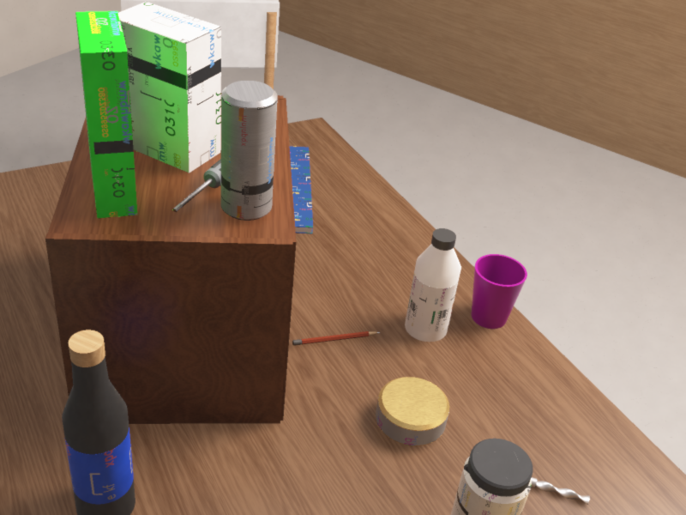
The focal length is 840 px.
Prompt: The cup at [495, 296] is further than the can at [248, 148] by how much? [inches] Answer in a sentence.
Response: The gap is 12 inches.

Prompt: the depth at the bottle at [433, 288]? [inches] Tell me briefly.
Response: Roughly 42 inches.

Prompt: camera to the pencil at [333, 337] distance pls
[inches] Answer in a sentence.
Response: The pencil at [333, 337] sits about 44 inches away.

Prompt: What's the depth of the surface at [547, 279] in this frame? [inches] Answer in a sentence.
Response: The depth is 111 inches.

